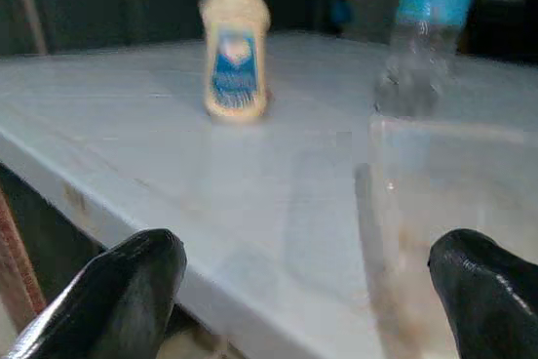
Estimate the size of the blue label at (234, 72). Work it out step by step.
True span ≈ 6.6 cm
Opposite edges: (234, 31), (234, 108)
Span in the image = 108 - 31 = 77 px
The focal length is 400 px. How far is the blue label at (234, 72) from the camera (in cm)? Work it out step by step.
Depth = focal length * true span / span in the image = 400 * 6.6 / 77 = 34.3 cm
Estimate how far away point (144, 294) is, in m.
0.078
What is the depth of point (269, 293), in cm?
18.9
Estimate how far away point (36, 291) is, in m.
0.699
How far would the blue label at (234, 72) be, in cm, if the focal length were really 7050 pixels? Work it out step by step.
Depth = focal length * true span / span in the image = 7050 * 6.6 / 77 = 604.3 cm
